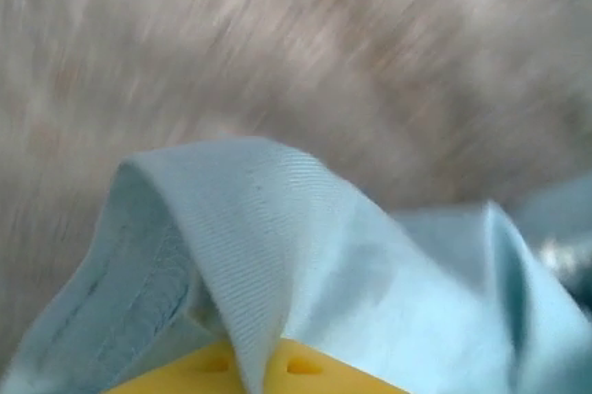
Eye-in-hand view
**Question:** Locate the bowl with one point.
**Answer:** Not in view

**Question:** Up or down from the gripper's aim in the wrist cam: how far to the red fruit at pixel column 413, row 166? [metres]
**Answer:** Red fruit not visible

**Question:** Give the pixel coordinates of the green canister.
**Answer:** Green canister not found

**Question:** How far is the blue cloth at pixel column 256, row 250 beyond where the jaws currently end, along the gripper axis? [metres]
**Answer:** 0.007 m

